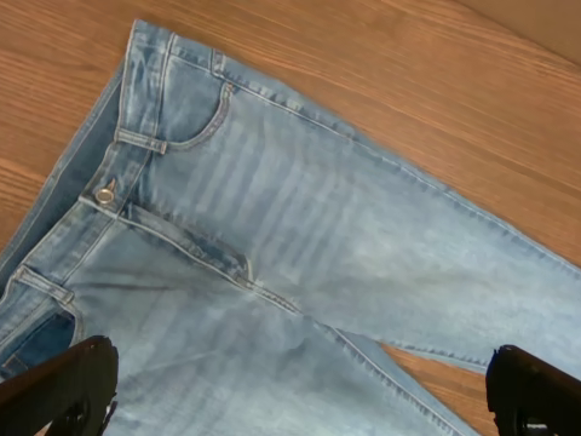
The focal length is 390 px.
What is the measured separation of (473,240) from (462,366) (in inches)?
6.07

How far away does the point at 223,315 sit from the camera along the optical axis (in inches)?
16.38

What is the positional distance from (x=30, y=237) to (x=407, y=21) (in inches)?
18.98

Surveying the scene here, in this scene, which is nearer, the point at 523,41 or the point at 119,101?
the point at 119,101

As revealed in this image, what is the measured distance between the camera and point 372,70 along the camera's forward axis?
0.464 metres

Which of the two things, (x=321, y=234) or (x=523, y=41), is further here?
(x=523, y=41)

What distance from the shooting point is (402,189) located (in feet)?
1.514

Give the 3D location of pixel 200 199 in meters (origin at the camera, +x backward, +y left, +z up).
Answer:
(-0.422, 0.095, 0.020)

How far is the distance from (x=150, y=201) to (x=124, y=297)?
0.100m

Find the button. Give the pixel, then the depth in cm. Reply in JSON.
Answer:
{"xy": [105, 193], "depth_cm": 40.3}

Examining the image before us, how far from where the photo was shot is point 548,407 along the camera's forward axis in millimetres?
73

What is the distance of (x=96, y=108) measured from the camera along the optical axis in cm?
40.9

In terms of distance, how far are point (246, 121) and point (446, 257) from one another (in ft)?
0.931

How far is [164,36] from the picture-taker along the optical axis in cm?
42.4

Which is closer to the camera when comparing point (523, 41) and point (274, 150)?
point (274, 150)

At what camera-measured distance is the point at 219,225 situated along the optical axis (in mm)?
426

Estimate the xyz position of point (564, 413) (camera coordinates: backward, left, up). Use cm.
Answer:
(-6.8, -4.9, -3.5)

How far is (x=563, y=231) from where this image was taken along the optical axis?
502mm
